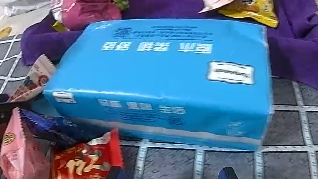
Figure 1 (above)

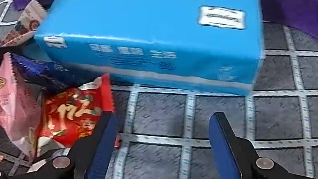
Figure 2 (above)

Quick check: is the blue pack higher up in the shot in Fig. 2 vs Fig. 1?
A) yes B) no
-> A)
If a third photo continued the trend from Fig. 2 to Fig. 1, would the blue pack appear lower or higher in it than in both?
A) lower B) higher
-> A)
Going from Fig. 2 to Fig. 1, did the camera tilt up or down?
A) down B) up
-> B)
